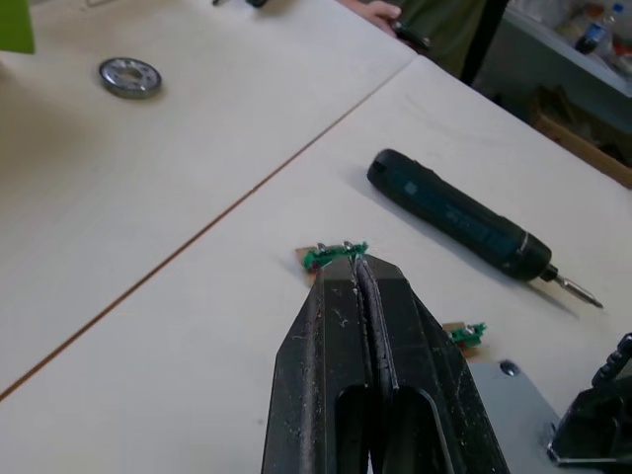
How far is pixel (451, 316) to pixel (584, 58) in mm?
Answer:
I'd say 1352 millimetres.
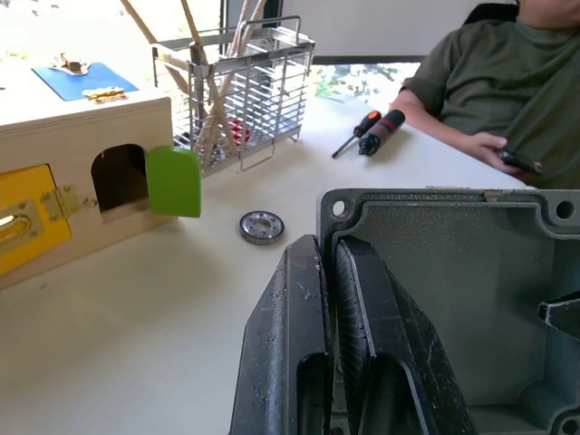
How far is pixel (565, 237) to pixel (144, 214) in mm?
Answer:
I'd say 321 millimetres.
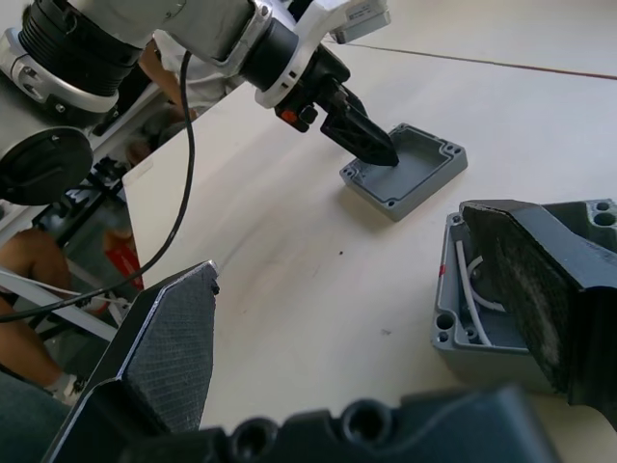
How far is pixel (555, 249) to pixel (201, 357) in mm?
Answer:
I'd say 76 millimetres.
